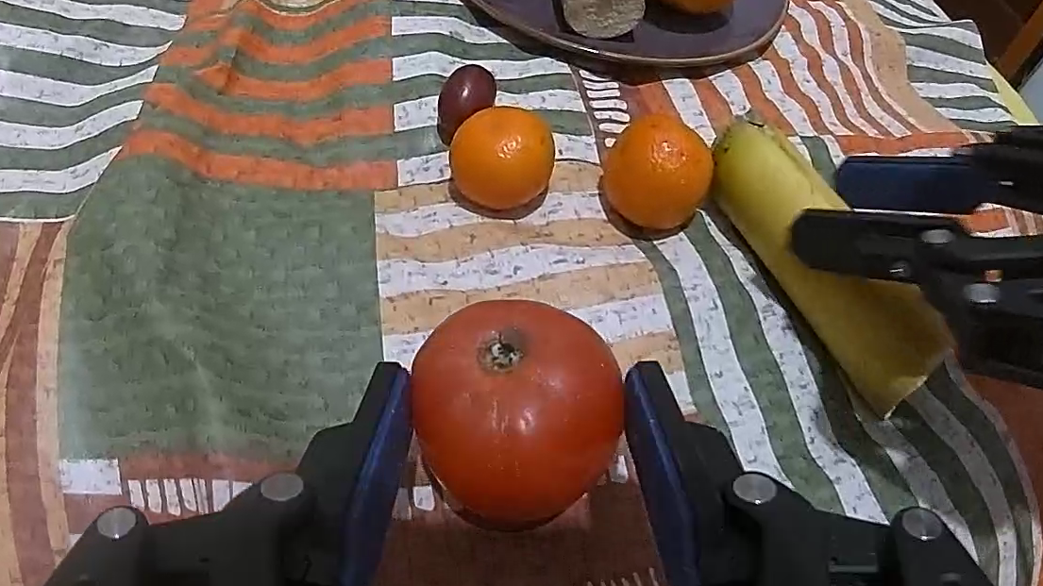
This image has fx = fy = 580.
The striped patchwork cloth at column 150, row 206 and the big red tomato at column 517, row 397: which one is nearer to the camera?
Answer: The big red tomato
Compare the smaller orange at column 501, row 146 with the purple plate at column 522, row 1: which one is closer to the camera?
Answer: The smaller orange
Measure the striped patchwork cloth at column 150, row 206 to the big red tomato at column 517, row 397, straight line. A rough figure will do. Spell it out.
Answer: Five inches
